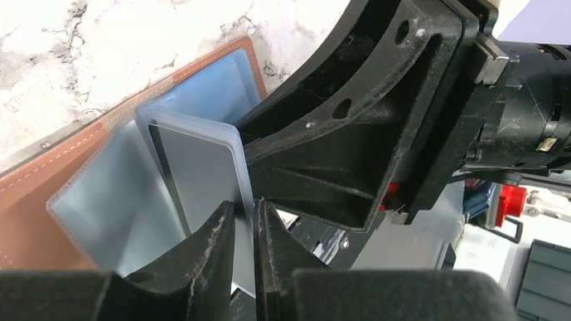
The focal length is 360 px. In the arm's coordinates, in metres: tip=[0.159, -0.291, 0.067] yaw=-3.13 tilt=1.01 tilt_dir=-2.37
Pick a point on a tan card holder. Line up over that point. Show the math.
Tan card holder: pixel (2, 216)
Going straight down, the gripper lands at: (193, 191)
Gap right in the picture ≈ -0.071 m
Gap up in the picture ≈ 0.004 m
Picture right, in the arm's axes = (cos(yaw), sin(yaw)) = (cos(-3.13), sin(-3.13)) = (-1.000, -0.012)
Picture up, in the arm's axes = (-sin(yaw), cos(yaw)) = (0.012, -1.000)
Move = gap right × picture right + gap up × picture up = -0.071 × (-1.000, -0.012) + 0.004 × (0.012, -1.000) = (0.071, -0.003) m
Target = tip + move = (0.159, -0.291) + (0.071, -0.003) = (0.230, -0.294) m
Distance to move = √(0.071² + (-0.003)²) = 0.071 m
Lined up already (within 0.02 m)? 0.071 ≥ 0.02, so no
